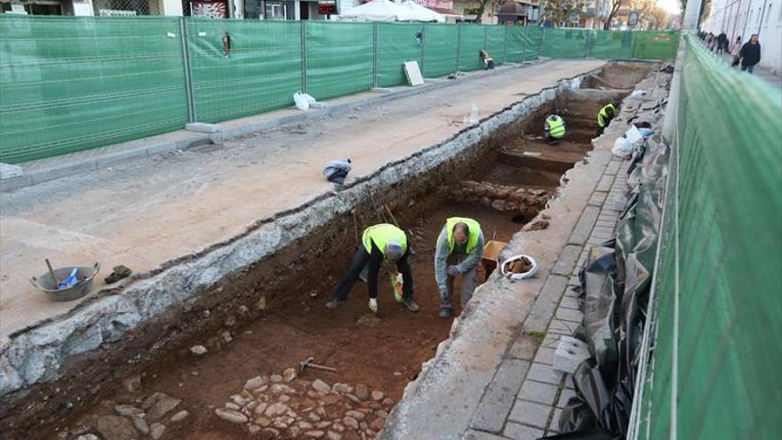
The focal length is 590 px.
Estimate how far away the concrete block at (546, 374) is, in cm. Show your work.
Edges: (529, 370), (562, 377)
Actual size: about 23.2 cm
Apparent size = sqrt((562 - 529)^2 + (377 - 370)^2) = 34 px
Distance = focal length * actual size / apparent size = 590 * 23.2 / 34 = 402.6 cm
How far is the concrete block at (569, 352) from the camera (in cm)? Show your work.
Edges: (570, 335), (570, 373)
Actual size: about 25.3 cm
Apparent size = 373 - 335 = 38 px
Distance = focal length * actual size / apparent size = 590 * 25.3 / 38 = 392.8 cm
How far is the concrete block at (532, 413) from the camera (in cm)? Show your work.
Edges: (511, 409), (548, 418)
Actual size: about 23.2 cm
Apparent size = sqrt((548 - 511)^2 + (418 - 409)^2) = 38 px
Distance = focal length * actual size / apparent size = 590 * 23.2 / 38 = 360.2 cm
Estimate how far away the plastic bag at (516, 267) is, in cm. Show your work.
Edges: (500, 267), (538, 267)
Actual size: about 36.1 cm
Apparent size = 538 - 500 = 38 px
Distance = focal length * actual size / apparent size = 590 * 36.1 / 38 = 560.5 cm
